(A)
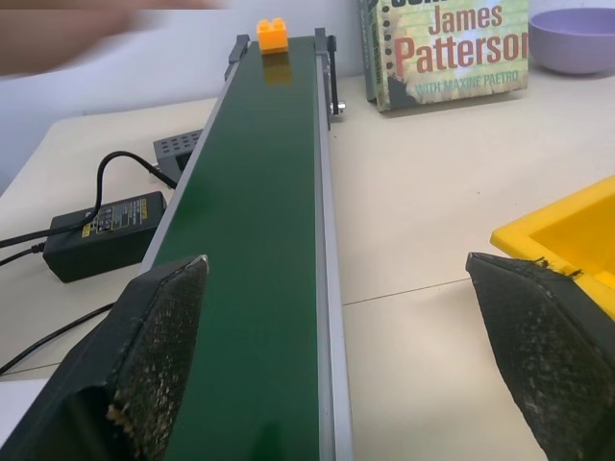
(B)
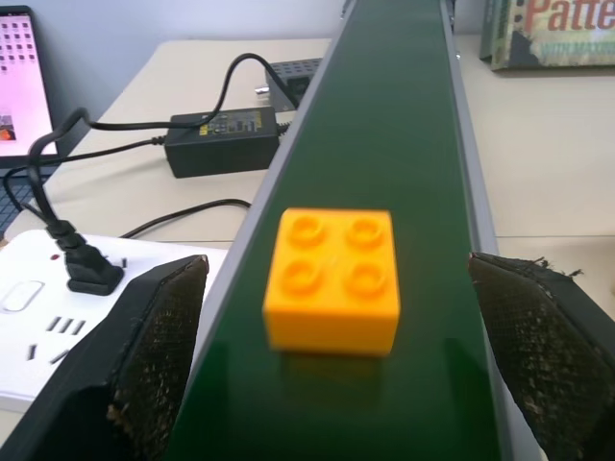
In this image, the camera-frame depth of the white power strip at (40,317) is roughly 0.19 m.
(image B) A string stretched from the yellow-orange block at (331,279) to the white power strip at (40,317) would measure 0.17 m.
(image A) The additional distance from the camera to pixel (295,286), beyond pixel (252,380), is 0.03 m.
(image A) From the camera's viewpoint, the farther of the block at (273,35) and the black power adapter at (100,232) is the block.
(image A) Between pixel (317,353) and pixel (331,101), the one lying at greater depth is pixel (331,101).
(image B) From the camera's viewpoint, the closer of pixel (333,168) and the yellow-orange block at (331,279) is the yellow-orange block at (331,279).
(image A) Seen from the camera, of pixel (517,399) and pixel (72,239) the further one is pixel (72,239).
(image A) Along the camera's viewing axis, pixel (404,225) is 0.30 m out.
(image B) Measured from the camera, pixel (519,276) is 0.08 m away.
